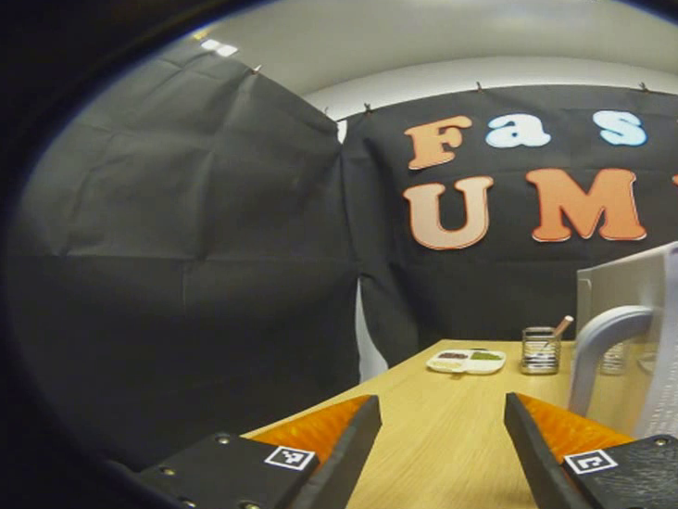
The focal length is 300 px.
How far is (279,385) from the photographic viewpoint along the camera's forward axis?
2.904ft

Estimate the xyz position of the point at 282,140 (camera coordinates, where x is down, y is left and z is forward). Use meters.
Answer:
(-0.494, 0.251, 1.073)

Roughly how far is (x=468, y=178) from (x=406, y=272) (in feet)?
1.554

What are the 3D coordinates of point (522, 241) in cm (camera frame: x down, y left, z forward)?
(-6.0, -58.3, 81.9)

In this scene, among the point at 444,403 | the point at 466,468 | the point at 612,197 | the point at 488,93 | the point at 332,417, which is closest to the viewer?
the point at 332,417

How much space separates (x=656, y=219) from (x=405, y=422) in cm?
93.7

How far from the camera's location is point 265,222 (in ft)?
3.130

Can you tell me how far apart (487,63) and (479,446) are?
1859 millimetres

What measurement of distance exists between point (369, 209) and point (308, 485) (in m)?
1.251

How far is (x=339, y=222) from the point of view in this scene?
4.143 feet

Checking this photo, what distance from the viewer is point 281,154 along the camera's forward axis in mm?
1058

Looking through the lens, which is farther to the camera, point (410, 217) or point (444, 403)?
point (410, 217)

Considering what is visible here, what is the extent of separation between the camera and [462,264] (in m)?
0.956

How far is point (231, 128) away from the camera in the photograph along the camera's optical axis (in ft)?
2.881

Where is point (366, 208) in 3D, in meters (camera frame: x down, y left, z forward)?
(-0.228, -0.111, 1.274)

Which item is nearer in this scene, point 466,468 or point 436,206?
point 466,468

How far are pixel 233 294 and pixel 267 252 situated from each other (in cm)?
19.3

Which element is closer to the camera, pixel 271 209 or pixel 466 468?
pixel 466 468

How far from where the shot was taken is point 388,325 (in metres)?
1.200

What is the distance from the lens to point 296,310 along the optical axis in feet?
3.272

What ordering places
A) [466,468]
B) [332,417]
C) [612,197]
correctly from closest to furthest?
[332,417] < [466,468] < [612,197]

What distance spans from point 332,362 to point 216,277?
1.952ft

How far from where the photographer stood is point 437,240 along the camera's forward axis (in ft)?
3.352
